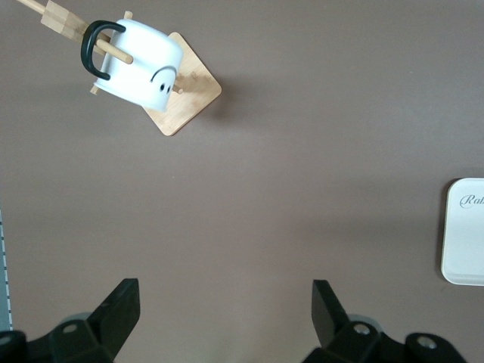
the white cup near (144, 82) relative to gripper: 0.108 m left, 0.165 m up, 0.193 m forward.
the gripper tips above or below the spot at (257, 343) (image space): Above.
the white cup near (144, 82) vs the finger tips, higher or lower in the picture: Higher.
